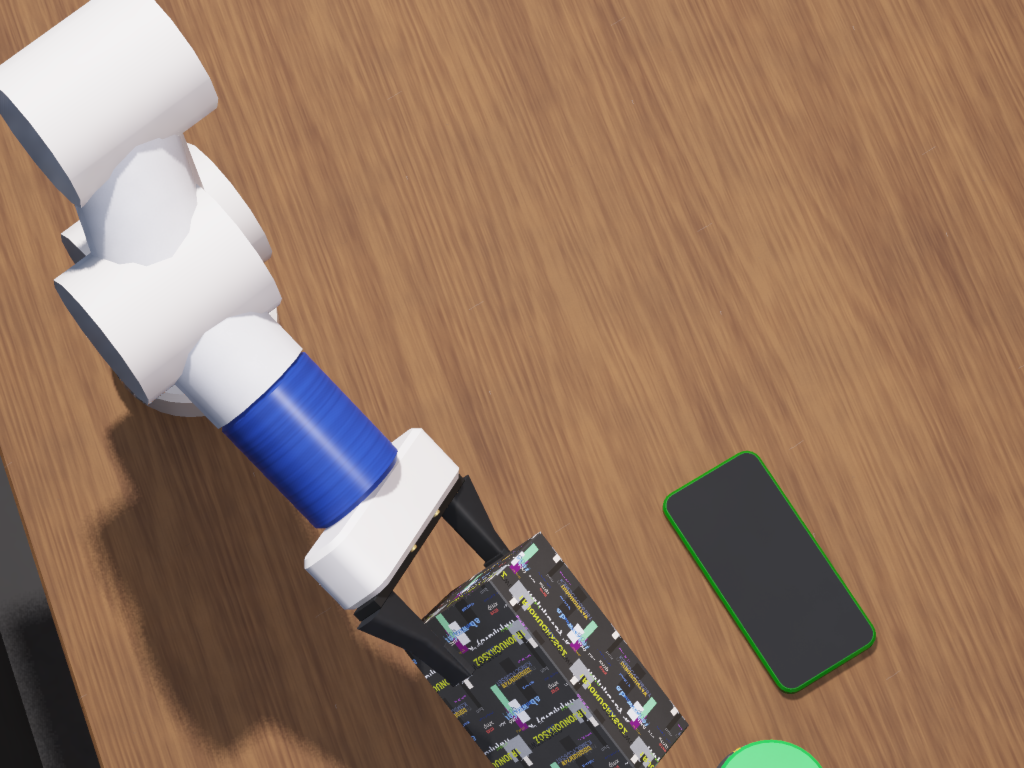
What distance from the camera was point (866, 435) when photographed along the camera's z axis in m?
1.68

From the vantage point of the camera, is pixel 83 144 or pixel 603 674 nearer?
pixel 83 144

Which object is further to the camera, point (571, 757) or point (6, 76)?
point (571, 757)

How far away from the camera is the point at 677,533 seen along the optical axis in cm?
164.9

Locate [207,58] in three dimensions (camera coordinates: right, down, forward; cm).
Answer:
(-19.7, -21.0, 175.7)

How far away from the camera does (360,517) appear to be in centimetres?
142.5

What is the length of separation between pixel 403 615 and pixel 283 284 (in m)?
0.35

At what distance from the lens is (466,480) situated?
1.51m

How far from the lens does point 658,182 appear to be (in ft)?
5.68

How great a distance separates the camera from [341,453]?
4.691 feet

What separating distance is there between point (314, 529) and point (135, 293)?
0.30 metres

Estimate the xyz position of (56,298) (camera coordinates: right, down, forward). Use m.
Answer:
(-0.285, -0.054, 1.703)

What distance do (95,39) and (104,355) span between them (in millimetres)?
181

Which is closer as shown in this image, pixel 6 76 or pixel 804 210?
pixel 6 76

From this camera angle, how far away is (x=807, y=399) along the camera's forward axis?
5.524 feet

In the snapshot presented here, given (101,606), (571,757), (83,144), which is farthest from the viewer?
(101,606)

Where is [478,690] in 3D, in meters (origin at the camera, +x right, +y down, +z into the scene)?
(-0.018, 0.166, 1.471)

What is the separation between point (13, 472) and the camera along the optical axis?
65.57 inches

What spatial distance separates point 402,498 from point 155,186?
21.4 cm

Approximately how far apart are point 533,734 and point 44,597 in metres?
1.02

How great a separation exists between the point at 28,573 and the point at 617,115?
0.88m

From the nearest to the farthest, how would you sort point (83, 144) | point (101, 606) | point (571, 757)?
point (83, 144)
point (571, 757)
point (101, 606)

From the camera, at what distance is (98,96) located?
1360mm
